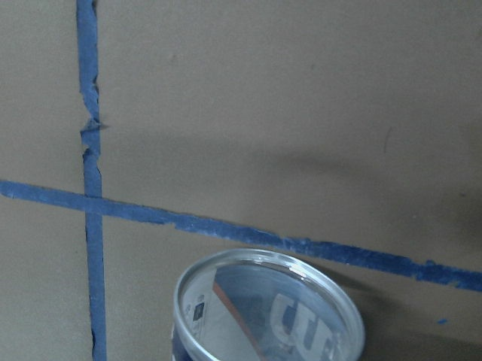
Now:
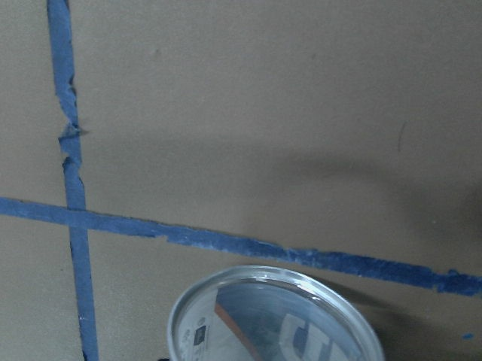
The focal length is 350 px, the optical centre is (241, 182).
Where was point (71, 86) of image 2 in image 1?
[94, 84]
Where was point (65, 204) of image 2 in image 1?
[82, 192]
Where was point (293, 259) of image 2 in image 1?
[288, 247]
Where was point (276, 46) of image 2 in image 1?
[280, 56]
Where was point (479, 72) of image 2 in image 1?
[456, 86]
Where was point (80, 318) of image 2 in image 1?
[90, 298]
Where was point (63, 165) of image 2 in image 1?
[83, 155]
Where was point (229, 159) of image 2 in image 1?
[234, 154]
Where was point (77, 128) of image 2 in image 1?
[98, 122]
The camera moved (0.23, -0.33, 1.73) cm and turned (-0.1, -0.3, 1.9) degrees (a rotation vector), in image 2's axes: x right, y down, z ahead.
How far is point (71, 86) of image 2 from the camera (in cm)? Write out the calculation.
Same point in image 1: (94, 84)
Lens distortion: small
Without the rotation = (94, 84) rotated by (0.1, 0.3, -1.9) degrees = (93, 88)
Parallax in x = 93 − 71 = 22 px
Pixels from centre = 93 − 241 = -148 px
Depth = (focal length × move right − pixels from centre × move ahead) ÷ parallax = (350 × 0.23 − (-148) × 1.73) ÷ 22 = (80.5 − (-256.04)) ÷ 22 = 336.54 ÷ 22 = 15.3 cm
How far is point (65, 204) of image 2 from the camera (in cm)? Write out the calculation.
Same point in image 1: (82, 192)
Lens distortion: small
Without the rotation = (82, 192) rotated by (0.1, 0.3, -1.9) degrees = (85, 197)
Parallax in x = 85 − 65 = 20 px
Pixels from centre = 85 − 241 = -156 px
Depth = (focal length × move right − pixels from centre × move ahead) ÷ parallax = (350 × 0.23 − (-156) × 1.73) ÷ 20 = (80.5 − (-269.88)) ÷ 20 = 350.38 ÷ 20 = 17.5 cm
